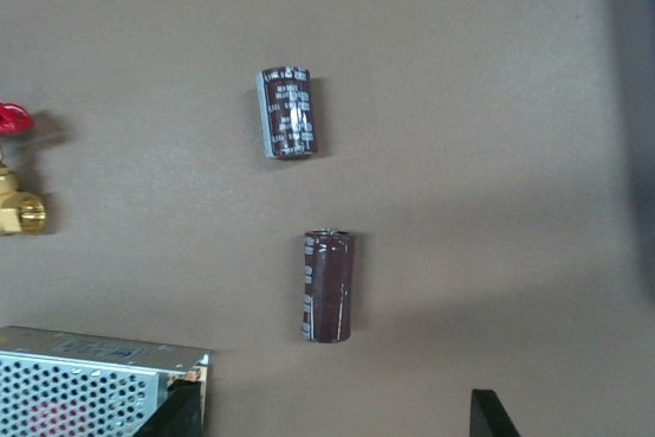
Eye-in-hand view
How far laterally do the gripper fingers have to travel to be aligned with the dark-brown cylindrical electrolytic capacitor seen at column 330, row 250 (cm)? 0.9cm to the left, roughly.
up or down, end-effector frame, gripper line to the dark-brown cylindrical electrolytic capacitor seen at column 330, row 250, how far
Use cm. Offset is 4.9cm up.
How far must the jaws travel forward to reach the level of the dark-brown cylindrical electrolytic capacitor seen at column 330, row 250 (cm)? About 9.4cm.
